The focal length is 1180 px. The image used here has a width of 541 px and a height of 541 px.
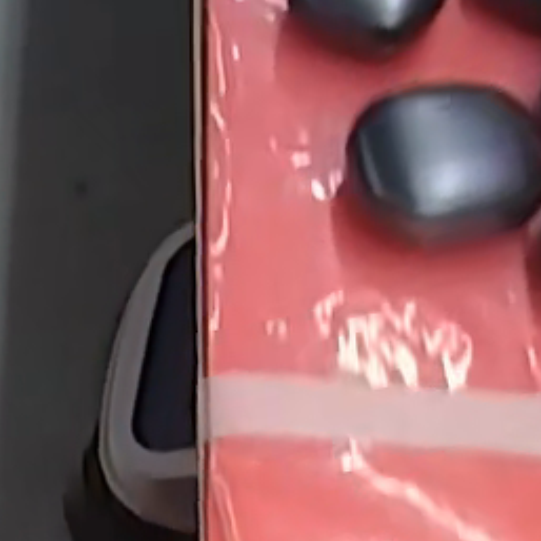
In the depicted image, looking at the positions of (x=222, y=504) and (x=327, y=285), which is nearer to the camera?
(x=222, y=504)

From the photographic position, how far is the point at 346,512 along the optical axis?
1.033 feet

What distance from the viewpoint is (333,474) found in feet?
1.057

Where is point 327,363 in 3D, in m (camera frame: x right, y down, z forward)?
(0.016, 0.027, 0.342)

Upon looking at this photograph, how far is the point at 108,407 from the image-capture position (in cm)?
80.0

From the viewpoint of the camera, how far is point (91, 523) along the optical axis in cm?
89.1

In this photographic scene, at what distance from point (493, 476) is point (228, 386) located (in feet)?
0.256

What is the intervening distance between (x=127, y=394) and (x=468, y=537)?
0.508 metres

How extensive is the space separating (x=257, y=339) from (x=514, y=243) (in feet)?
0.267

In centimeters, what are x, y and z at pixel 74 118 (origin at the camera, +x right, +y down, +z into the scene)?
(-30.7, -23.5, 187.3)

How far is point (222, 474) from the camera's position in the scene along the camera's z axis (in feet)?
1.063

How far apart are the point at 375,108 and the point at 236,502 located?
12.5 cm

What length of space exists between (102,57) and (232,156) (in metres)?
1.443

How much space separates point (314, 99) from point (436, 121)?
4.4 centimetres

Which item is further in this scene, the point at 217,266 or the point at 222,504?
the point at 217,266

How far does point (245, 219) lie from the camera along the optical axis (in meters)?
0.362

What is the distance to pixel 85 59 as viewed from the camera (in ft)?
5.898

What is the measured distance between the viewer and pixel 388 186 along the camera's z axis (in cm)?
35.2

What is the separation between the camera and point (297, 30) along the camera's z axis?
1.312 ft

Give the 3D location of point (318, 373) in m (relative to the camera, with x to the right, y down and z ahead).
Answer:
(0.014, 0.030, 0.340)
